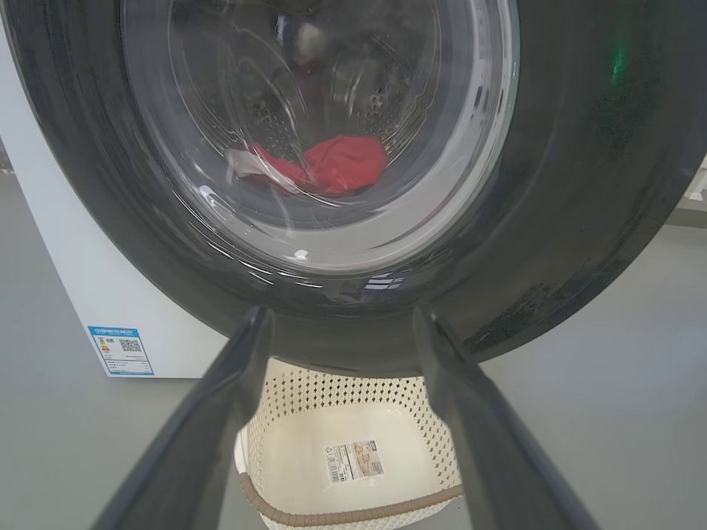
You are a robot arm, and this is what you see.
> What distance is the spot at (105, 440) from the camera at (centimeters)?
approximately 49.2 cm
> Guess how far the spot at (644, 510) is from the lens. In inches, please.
approximately 20.1 in
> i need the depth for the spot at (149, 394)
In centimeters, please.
approximately 56.0 cm
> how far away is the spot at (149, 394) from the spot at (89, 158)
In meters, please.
approximately 0.398 m
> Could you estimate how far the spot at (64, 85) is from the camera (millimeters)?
approximately 292 mm
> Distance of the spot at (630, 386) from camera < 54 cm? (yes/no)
no
